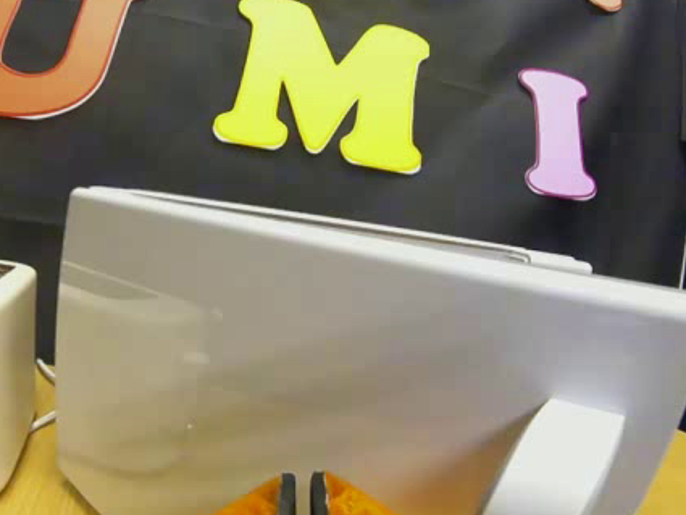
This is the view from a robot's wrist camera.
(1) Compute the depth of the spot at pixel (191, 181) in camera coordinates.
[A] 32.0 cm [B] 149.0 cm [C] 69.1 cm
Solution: C
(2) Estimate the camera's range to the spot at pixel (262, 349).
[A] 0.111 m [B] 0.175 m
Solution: B
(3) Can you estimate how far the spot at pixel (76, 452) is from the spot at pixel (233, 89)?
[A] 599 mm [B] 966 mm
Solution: A
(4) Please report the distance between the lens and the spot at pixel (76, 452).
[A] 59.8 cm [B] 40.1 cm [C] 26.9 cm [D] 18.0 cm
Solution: C
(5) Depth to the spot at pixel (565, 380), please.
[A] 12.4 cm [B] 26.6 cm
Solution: A
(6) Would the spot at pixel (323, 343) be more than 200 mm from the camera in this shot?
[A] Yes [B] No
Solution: B
